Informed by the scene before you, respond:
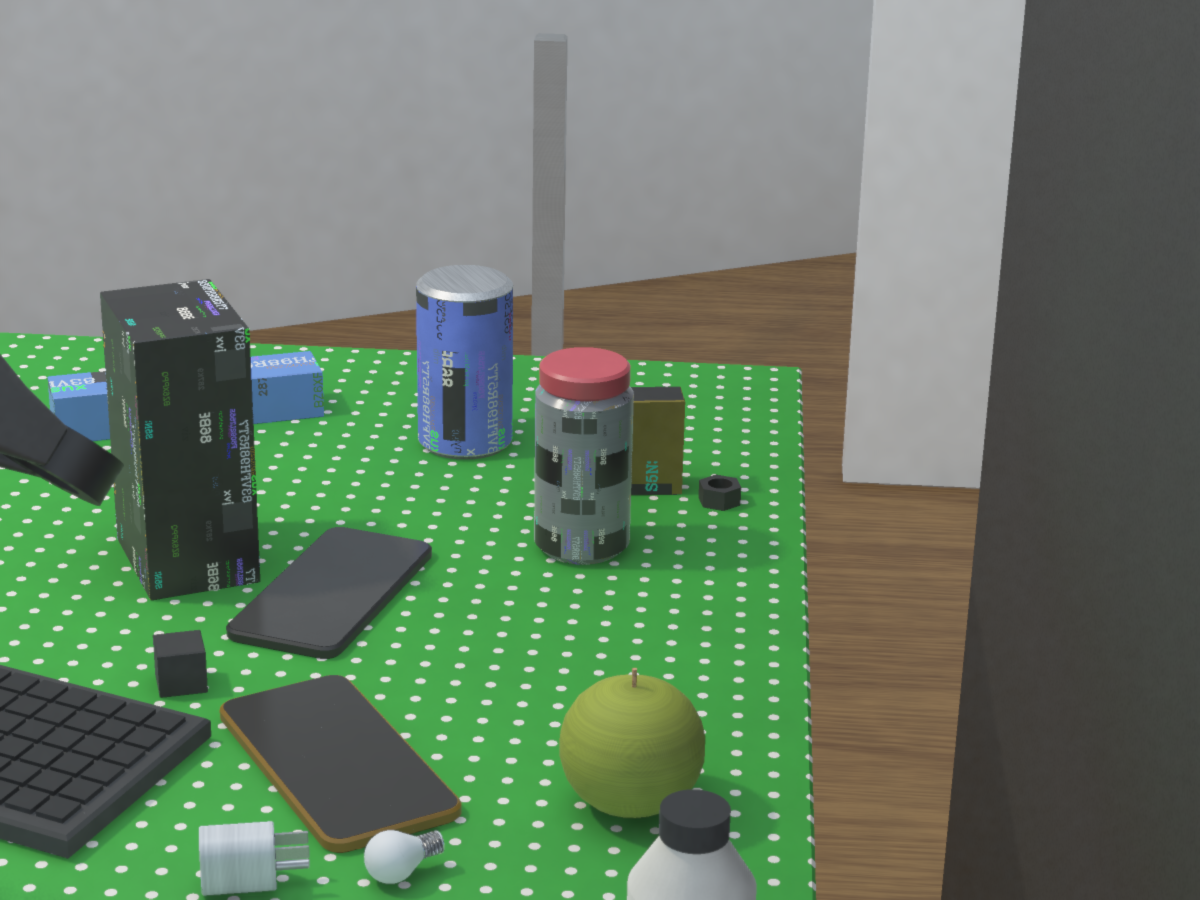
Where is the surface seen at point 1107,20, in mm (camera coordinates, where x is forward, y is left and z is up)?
(1286, -280, 237)

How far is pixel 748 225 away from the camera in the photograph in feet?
15.144

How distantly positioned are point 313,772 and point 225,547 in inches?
9.34

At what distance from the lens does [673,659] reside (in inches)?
53.48

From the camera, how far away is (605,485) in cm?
144.3

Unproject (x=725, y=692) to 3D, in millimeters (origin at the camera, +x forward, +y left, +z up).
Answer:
(1324, -71, -138)

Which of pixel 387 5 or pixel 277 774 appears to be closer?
pixel 277 774

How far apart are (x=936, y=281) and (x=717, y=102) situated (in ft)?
3.444

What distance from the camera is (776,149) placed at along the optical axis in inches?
180.12

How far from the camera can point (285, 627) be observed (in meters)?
1.367

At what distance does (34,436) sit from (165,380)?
1.475 ft

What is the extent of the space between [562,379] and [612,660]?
179 millimetres

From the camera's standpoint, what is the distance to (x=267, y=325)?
428.2 cm

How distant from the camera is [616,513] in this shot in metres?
1.457

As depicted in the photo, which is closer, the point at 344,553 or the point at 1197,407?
the point at 1197,407

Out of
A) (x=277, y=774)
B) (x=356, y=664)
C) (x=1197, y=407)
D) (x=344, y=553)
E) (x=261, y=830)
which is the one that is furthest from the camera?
(x=344, y=553)

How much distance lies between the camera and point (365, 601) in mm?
1399
